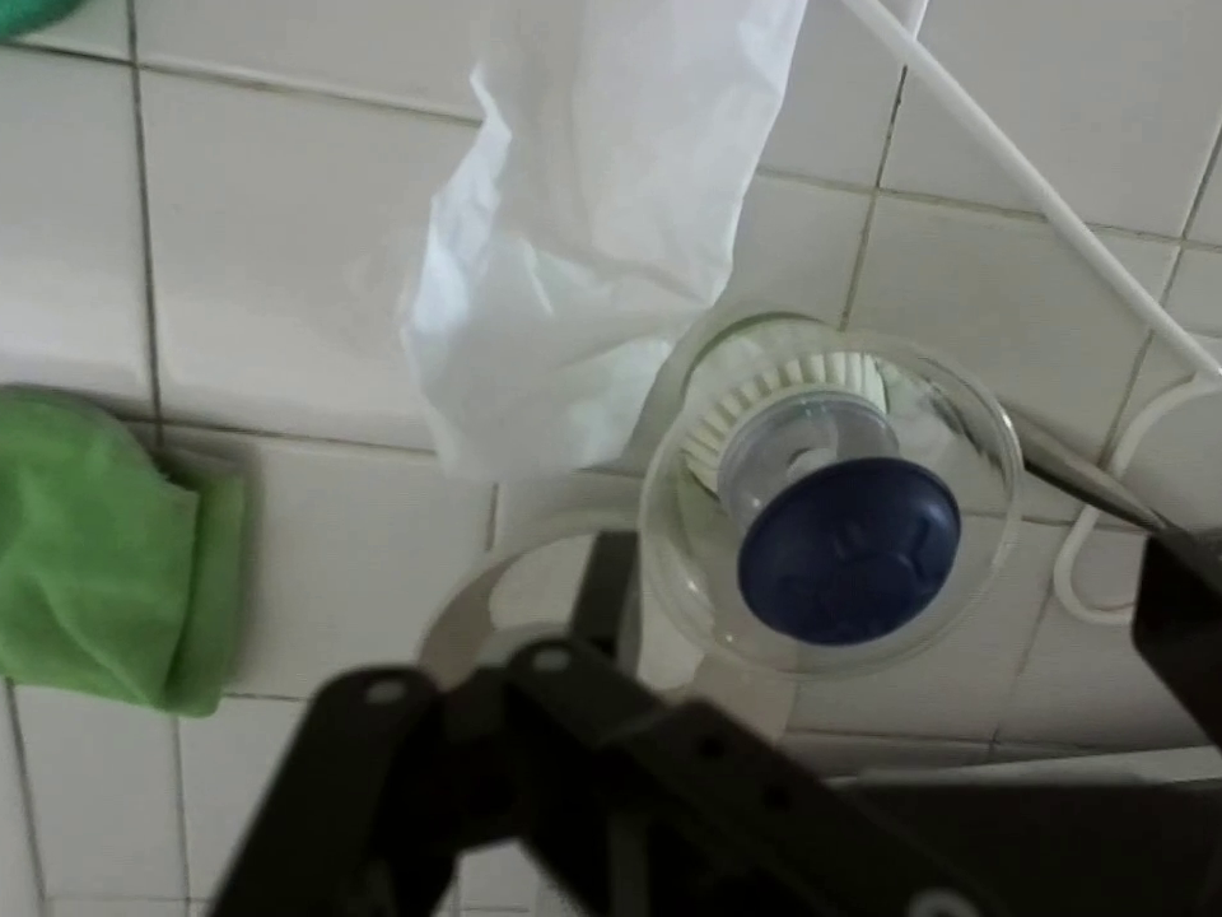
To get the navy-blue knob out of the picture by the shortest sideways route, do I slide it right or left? Right
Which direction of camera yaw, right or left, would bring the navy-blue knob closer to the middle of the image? Right
